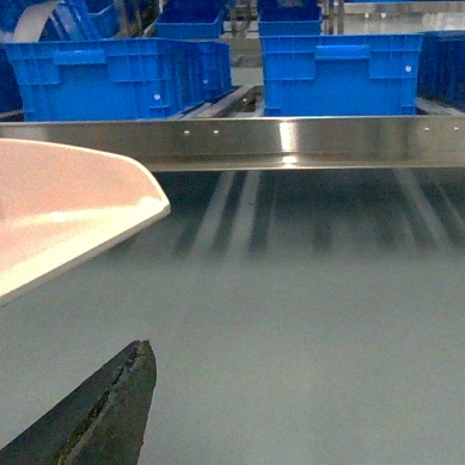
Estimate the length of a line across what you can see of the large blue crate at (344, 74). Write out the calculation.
Real size ≈ 29.4 cm
Endpoints: (265, 76), (417, 74)
Size in the image = √((417 − 265)² + (76 − 74)²) = 152 px
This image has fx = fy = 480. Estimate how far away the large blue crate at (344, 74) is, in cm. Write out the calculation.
Distance from the camera = focal length × real size / size in the image = 480 × 29.4 / 152 = 92.8 cm
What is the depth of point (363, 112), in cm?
97.1
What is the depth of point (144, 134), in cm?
91.5
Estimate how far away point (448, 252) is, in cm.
125.5
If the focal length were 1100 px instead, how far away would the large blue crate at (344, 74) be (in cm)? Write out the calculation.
Distance from the camera = focal length × real size / size in the image = 1100 × 29.4 / 152 = 212.8 cm
